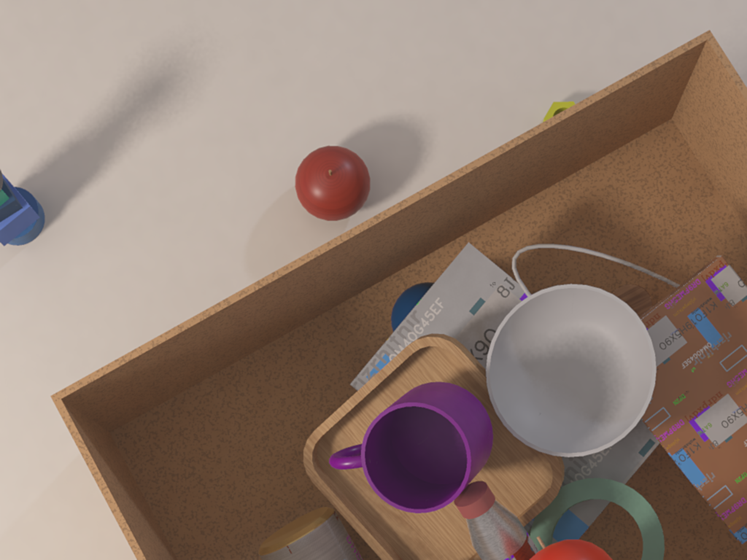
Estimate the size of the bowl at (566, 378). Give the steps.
Actual size ≈ 13.8 cm
Edge pixels: (532, 447), (609, 293)
Size in the image = √((609 - 532)² + (447 - 293)²) = 172 px
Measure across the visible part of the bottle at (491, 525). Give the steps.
Actual size ≈ 3.8 cm
Edge pixels: (471, 539), (511, 513)
Size in the image = √((511 - 471)² + (539 - 513)²) = 48 px
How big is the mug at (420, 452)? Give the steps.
Actual size ≈ 11.5 cm
Edge pixels: (375, 492), (480, 402)
Size in the image = √((480 - 375)² + (492 - 402)²) = 138 px
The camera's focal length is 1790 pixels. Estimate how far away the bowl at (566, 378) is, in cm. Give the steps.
Depth = focal length × actual size / size in the image = 1790 × 13.8 / 172 = 143.6 cm
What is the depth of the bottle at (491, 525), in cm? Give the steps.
Depth = focal length × actual size / size in the image = 1790 × 3.8 / 48 = 141.7 cm
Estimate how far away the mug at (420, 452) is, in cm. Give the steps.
Depth = focal length × actual size / size in the image = 1790 × 11.5 / 138 = 149.2 cm
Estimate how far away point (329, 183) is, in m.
1.589
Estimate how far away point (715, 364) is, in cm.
146.9
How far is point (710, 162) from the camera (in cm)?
161.0
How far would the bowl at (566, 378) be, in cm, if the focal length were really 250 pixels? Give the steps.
Depth = focal length × actual size / size in the image = 250 × 13.8 / 172 = 20.1 cm
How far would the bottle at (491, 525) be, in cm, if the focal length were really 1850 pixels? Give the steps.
Depth = focal length × actual size / size in the image = 1850 × 3.8 / 48 = 146.5 cm
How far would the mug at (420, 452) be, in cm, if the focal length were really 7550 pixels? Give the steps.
Depth = focal length × actual size / size in the image = 7550 × 11.5 / 138 = 629.2 cm
